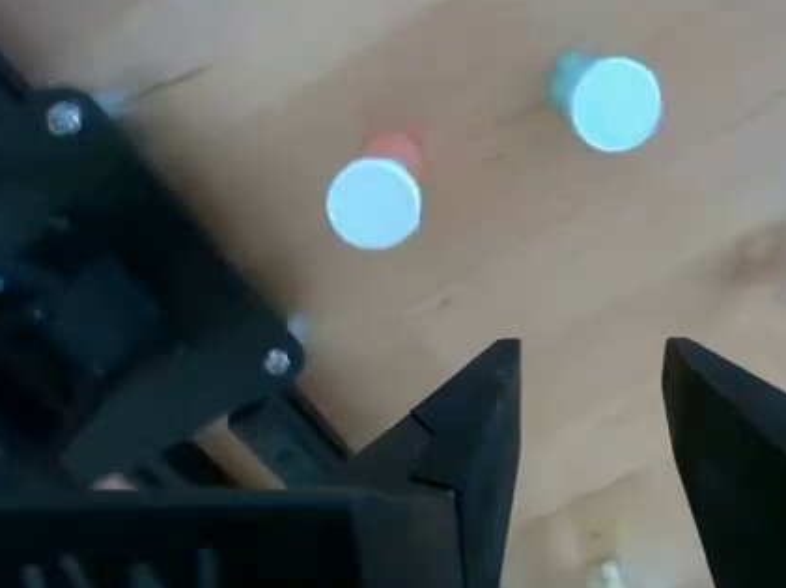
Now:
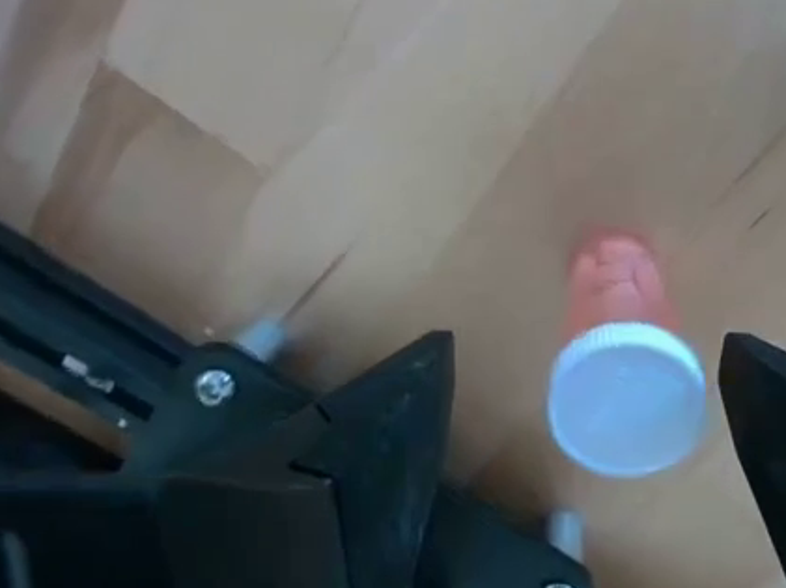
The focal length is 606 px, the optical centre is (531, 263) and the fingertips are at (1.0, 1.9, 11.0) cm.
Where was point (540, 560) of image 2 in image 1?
[274, 338]
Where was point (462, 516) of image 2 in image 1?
[228, 293]
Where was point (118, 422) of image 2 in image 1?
out of view
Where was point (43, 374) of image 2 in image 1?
out of view
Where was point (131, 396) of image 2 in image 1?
out of view
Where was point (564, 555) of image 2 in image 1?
[294, 338]
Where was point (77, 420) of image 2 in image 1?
out of view
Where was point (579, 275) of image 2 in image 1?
[368, 148]
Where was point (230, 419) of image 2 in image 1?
[61, 151]
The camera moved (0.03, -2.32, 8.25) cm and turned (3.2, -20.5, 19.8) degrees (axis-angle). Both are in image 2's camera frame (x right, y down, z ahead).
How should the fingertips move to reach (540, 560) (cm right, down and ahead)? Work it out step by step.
Same point in image 1: (274, 338)
Lens distortion: small
With the camera's turn undone = (274, 338) rotated by (-3.2, 20.5, -19.8) degrees = (542, 408)
Disparity in y = 408 − 560 = -152 px
Pixels from centre = 408 − 263 = 145 px
Depth = (focal length × move down − pixels from centre × move ahead) / disparity = (606 × (-2.32) − 145 × 8.25) / (-152) = (-1405.92 − 1196.25) / (-152) = -2602.17 / (-152) = 17.1 cm
Right of the camera = (x − centre x) × depth / focal length = (540 − 531) × 17.1 / 606 = 0.3 cm
Down from the camera = (y − centre y) × depth / focal length = (560 − 263) × 17.1 / 606 = 8.4 cm
Offset = (right, down, depth) − fingertips = (0.3, 8.4, 17.1) − (1.0, 1.9, 11.0) = (-0.7, 6.5, 6.1) cm
Between the fingers? no
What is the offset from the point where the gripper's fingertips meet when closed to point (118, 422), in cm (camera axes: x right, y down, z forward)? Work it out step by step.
Same point in image 1: out of view, so can't triangulate
Estimated depth ≈ 16.1 cm
Right of the camera = (x − centre x) × depth / focal length = (118 − 531) × 16.1 / 606 = -11.0 cm
Down from the camera = (y − centre y) × depth / focal length = (422 − 263) × 16.1 / 606 = 4.2 cm
Offset = (right, down, depth) − fingertips = (-11.0, 4.2, 16.1) − (1.0, 1.9, 11.0) = (-12.0, 2.3, 5.1) cm
Between the fingers? no
